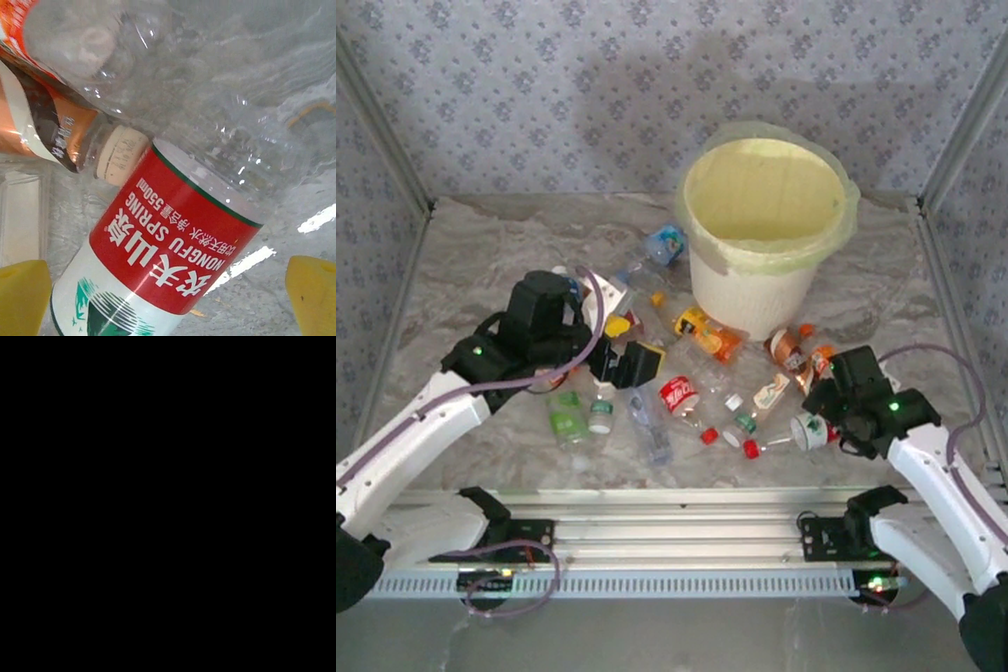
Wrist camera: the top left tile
Lateral offset direction of the brown-labelled bottle at (x=4, y=119) relative to the TCP: left or right?
left

how much up/down does the arm need to go, in the gripper frame, to face the brown-labelled bottle at (x=4, y=119) straight on
up: 0.038 m

How far must the jaws travel forward to reach the level of the red-and-white labelled bottle at (x=172, y=259)?
0.009 m

The brown-labelled bottle at (x=4, y=119): still ahead of the fingertips after they advance 0.04 m in the direction they face? (yes/no)
yes

